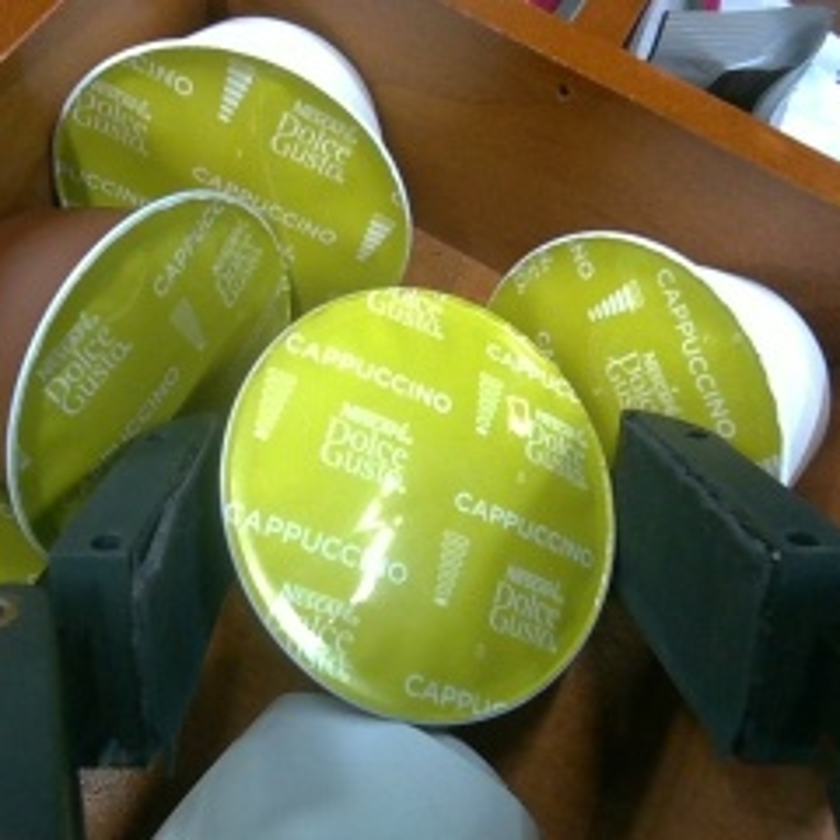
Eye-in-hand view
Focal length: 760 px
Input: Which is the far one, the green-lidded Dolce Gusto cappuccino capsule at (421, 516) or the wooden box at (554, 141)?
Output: wooden box
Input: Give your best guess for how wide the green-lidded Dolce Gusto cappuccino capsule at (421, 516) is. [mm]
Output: 42
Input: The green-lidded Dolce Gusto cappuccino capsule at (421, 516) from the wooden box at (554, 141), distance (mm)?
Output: 66
